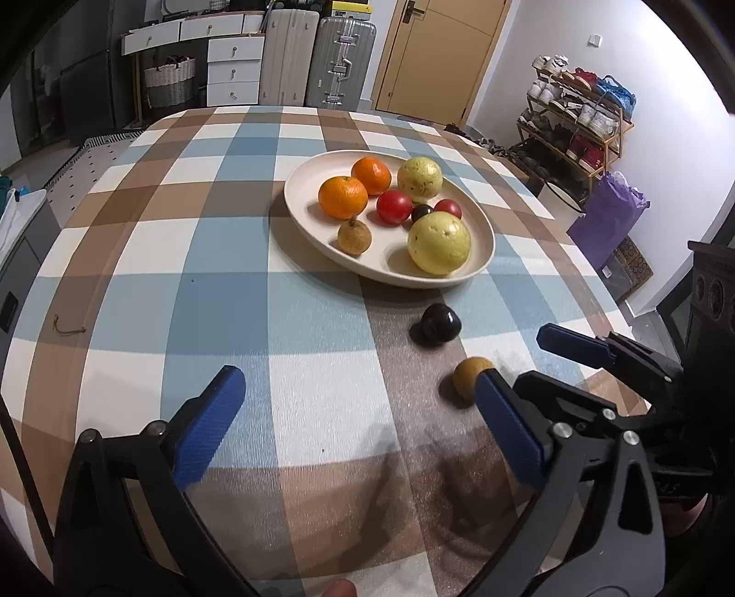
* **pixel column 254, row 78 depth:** 1.57 metres
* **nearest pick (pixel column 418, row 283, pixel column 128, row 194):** pixel column 418, row 283
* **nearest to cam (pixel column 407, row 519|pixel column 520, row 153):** pixel column 407, row 519
